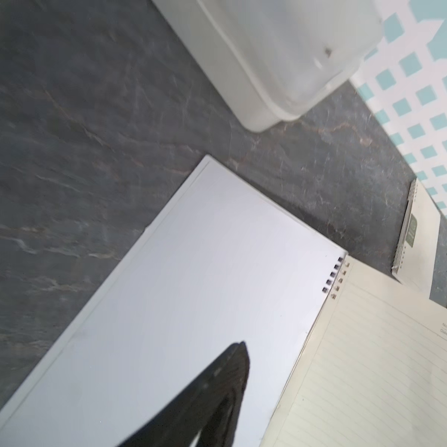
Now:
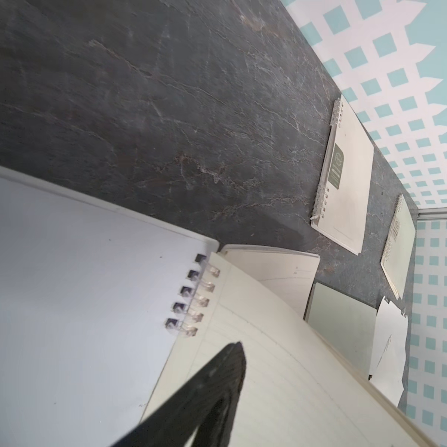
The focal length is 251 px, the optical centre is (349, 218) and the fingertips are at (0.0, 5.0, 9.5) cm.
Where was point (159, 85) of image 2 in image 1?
[322, 184]
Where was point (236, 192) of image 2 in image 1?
[350, 244]
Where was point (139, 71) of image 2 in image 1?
[316, 179]
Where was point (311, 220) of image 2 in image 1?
[392, 269]
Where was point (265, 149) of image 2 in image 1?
[367, 217]
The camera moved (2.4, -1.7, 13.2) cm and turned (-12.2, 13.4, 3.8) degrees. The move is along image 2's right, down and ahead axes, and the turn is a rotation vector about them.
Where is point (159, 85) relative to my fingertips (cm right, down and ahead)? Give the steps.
Match in image 1: (322, 184)
Lens distortion: small
With the camera's turn undone = (322, 184) rotated by (12.2, -13.4, -3.8) degrees = (252, 127)
Parallax in x = 252 - 159 = 93 px
Pixels from centre = 252 - 349 = -97 px
Depth = (focal length * move right - pixels from centre * move ahead) / parallax = (251 * 2.4 - (-97) * 13.2) / 93 = (602.4 - (-1280.4)) / 93 = 1882.8 / 93 = 20.2 cm
Right of the camera: about -15.4 cm
Down from the camera: about -10.0 cm
From the fingertips = (right, down, depth) - fingertips = (-15.4, -10.0, 20.2) - (0.0, 5.0, 9.5) = (-15.4, -15.0, 10.7) cm
If I closed now, would that point be between the fingertips? no
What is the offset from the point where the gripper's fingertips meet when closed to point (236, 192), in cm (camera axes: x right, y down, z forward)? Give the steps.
Match in image 1: (350, 244)
Lens distortion: small
With the camera's turn undone = (350, 244) rotated by (12.2, -13.4, -3.8) degrees = (290, 192)
Parallax in x = 290 - 236 = 54 px
Pixels from centre = 290 - 349 = -59 px
Depth = (focal length * move right - pixels from centre * move ahead) / parallax = (251 * 2.4 - (-59) * 13.2) / 54 = (602.4 - (-778.8)) / 54 = 1381.2 / 54 = 25.6 cm
Right of the camera: about -11.6 cm
Down from the camera: about -2.4 cm
From the fingertips = (right, down, depth) - fingertips = (-11.6, -2.4, 25.6) - (0.0, 5.0, 9.5) = (-11.6, -7.4, 16.1) cm
If I closed now, would that point be between the fingertips? no
